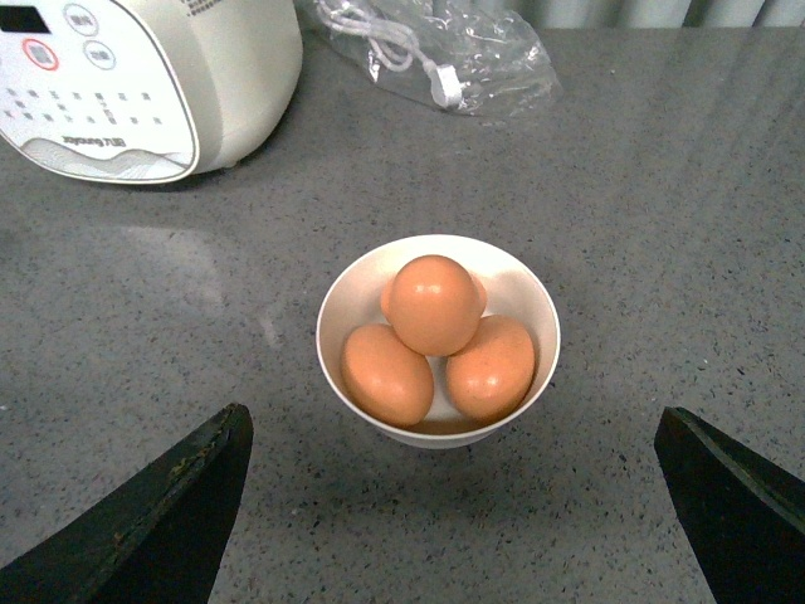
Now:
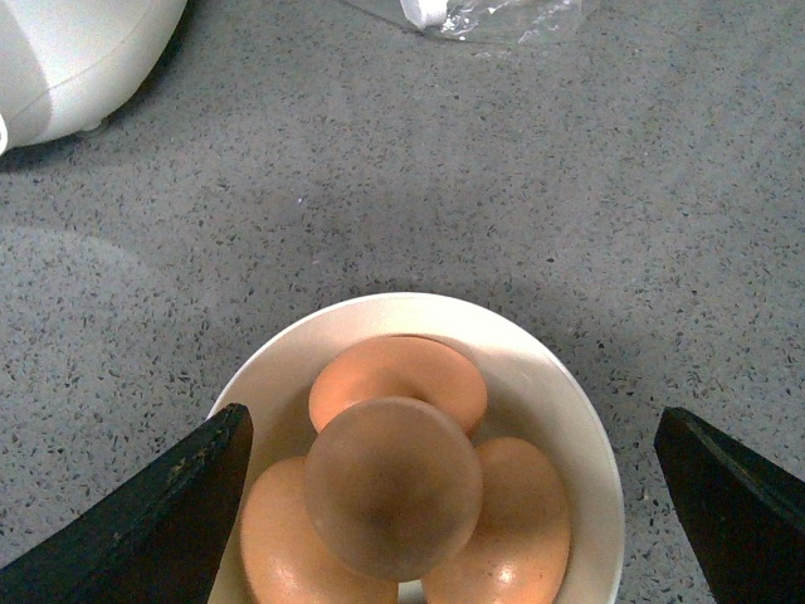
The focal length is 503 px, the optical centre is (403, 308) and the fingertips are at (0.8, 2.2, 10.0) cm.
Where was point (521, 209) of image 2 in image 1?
[511, 212]
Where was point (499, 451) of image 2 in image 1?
[493, 319]
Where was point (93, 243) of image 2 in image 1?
[234, 230]
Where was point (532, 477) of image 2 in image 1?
[511, 328]
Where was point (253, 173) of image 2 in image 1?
[336, 191]
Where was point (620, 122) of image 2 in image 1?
[578, 162]
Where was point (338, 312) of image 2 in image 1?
[396, 246]
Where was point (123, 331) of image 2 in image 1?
[256, 278]
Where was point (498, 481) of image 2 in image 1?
[491, 327]
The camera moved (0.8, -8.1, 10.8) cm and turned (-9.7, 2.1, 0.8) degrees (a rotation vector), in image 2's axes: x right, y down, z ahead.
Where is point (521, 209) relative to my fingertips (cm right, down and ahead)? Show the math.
Match in image 1: (511, 212)
Lens distortion: small
Corrected for the turn = (511, 212) rotated by (9.7, -2.1, -0.8) degrees = (495, 119)
Parallax in y = 119 - 209 = -90 px
Pixels from centre = 119 - 308 = -189 px
Depth = (focal length * move down - pixels from centre * move ahead) / parallax = (503 * (-8.1) - (-189) * 10.8) / (-90) = (-4074.3 - (-2041.2)) / (-90) = -2033.1 / (-90) = 22.6 cm
Right of the camera = (x - centre x) * depth / focal length = (521 - 403) * 22.6 / 503 = 5.3 cm
Down from the camera = (y - centre y) * depth / focal length = (209 - 308) * 22.6 / 503 = -4.4 cm
From the fingertips = (right, down, depth) - fingertips = (5.3, -4.4, 22.6) - (0.8, 2.2, 10.0) = (4.5, -6.6, 12.6) cm
If I closed now, would that point be between the fingertips? no
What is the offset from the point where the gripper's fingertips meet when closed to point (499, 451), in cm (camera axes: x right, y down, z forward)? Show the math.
Match in image 1: (493, 319)
Lens distortion: small
Corrected for the turn = (493, 319) rotated by (9.7, -2.1, -0.8) degrees = (474, 232)
Parallax in y = 232 - 451 = -219 px
Pixels from centre = 232 - 308 = -76 px
Depth = (focal length * move down - pixels from centre * move ahead) / parallax = (503 * (-8.1) - (-76) * 10.8) / (-219) = (-4074.3 - (-820.8)) / (-219) = -3253.5 / (-219) = 14.9 cm
Right of the camera = (x - centre x) * depth / focal length = (499 - 403) * 14.9 / 503 = 2.8 cm
Down from the camera = (y - centre y) * depth / focal length = (451 - 308) * 14.9 / 503 = 4.2 cm
From the fingertips = (right, down, depth) - fingertips = (2.8, 4.2, 14.9) - (0.8, 2.2, 10.0) = (2.0, 2.0, 4.9) cm
If I closed now, would that point be between the fingertips? no
